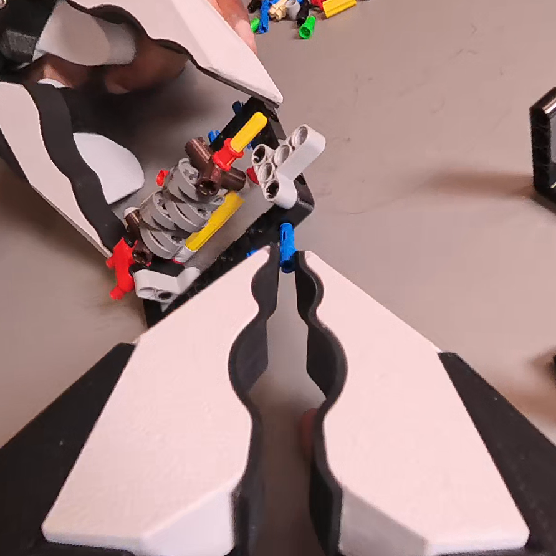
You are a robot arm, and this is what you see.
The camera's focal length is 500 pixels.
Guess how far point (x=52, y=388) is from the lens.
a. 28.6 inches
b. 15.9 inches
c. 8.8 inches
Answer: c.
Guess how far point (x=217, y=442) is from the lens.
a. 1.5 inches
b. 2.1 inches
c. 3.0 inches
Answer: c.
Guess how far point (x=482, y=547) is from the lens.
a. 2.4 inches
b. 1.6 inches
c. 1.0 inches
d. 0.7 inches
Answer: a.
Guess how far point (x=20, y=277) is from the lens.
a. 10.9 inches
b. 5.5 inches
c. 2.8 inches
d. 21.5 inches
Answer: a.
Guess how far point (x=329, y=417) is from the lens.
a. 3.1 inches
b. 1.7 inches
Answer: a.
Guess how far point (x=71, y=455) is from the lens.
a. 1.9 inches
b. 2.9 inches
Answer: b.
